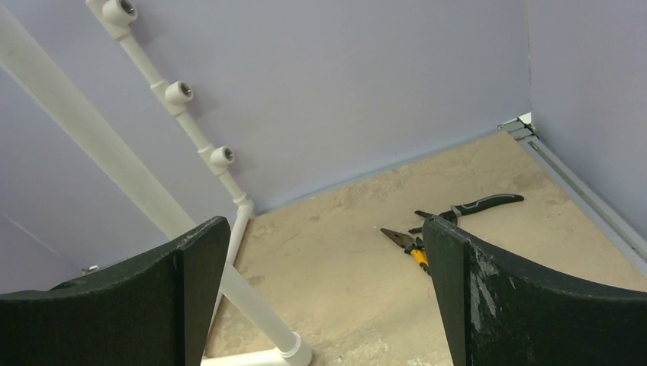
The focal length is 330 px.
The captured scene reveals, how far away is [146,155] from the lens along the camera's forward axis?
70.3cm

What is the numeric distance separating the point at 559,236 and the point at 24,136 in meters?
0.979

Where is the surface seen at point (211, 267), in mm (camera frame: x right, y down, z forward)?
(-45, 30, 126)

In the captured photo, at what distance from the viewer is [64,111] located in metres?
0.203

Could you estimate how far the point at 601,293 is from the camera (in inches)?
2.58

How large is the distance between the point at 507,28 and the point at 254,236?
24.05 inches

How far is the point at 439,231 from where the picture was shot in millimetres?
128

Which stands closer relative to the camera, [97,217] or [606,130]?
[606,130]

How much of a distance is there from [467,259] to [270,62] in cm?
57.2

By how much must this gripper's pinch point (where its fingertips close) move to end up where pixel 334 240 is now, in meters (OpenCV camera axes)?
(0.010, 0.068, 0.446)

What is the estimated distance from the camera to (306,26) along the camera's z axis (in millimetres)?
560

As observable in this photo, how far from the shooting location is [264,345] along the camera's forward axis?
1.611ft

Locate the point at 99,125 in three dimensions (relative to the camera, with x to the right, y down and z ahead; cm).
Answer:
(-15.3, -4.1, 21.8)

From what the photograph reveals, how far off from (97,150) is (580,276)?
498 millimetres

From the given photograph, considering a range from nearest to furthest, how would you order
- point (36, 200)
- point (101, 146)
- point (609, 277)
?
point (101, 146) < point (609, 277) < point (36, 200)

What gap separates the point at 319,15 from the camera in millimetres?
550

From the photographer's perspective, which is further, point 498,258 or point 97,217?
point 97,217

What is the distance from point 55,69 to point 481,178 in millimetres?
562

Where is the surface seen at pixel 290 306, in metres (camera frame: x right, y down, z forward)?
(-0.063, 0.189, 0.524)

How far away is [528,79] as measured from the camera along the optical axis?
0.614 m

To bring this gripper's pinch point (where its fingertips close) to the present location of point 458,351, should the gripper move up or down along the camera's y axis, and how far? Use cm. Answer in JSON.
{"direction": "down", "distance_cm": 2.8}

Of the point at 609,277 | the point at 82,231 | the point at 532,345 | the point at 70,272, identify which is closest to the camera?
the point at 532,345

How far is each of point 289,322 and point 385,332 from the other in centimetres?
15.3

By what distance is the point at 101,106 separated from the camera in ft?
2.087

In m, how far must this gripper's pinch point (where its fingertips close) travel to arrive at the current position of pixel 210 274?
0.050

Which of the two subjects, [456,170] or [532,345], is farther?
[456,170]

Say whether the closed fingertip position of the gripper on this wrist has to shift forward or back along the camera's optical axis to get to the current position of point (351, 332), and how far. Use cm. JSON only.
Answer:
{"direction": "forward", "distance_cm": 30.2}
